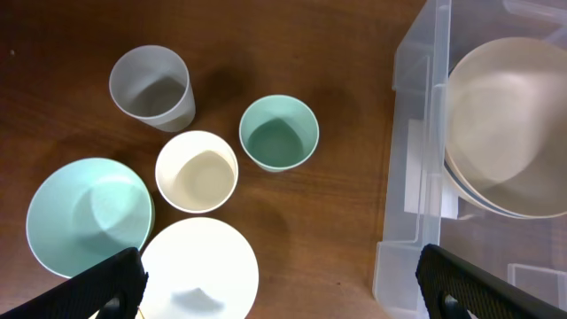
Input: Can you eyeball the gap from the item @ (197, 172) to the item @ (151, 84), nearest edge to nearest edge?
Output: ~2.3 centimeters
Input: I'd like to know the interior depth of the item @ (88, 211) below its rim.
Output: ~4.2 centimeters
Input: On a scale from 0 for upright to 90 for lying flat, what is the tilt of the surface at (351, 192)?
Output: ~90°
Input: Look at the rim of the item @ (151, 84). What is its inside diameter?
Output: ~7.1 centimeters
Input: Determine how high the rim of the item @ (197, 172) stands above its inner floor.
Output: ~8.2 centimeters
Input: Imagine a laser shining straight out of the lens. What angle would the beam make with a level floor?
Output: ~77°
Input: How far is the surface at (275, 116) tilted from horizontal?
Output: ~86°
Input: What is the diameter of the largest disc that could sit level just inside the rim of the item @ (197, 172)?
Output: ~7.0 centimeters
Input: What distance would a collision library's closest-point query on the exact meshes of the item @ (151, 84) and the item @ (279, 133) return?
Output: ~5.6 centimeters
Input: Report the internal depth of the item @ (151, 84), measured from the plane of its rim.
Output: ~7.8 centimeters
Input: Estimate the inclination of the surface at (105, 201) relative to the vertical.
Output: ~87°
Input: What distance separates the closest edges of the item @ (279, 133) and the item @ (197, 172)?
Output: ~1.4 centimeters
